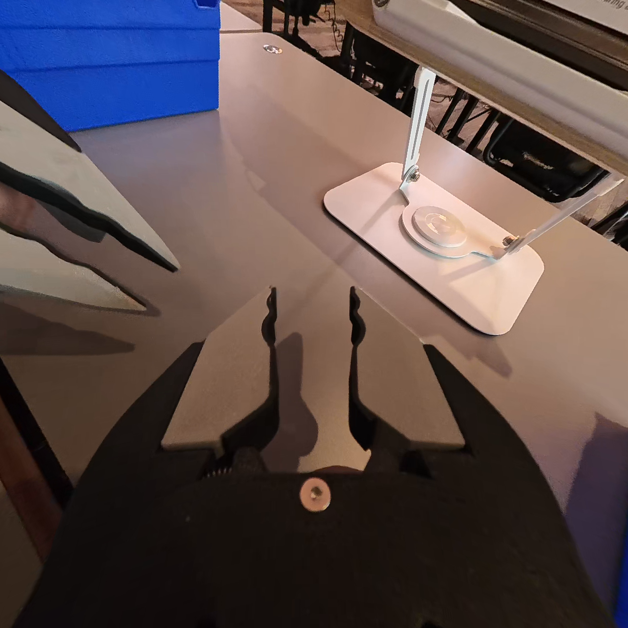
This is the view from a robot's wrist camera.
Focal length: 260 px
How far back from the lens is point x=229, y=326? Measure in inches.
approximately 4 inches
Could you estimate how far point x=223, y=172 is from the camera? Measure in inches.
approximately 11 inches
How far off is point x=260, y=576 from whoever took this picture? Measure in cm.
approximately 4 centimetres
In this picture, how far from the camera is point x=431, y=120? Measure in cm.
approximately 241 centimetres
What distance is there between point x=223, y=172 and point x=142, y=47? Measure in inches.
approximately 5 inches
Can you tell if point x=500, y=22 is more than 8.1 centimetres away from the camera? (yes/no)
yes
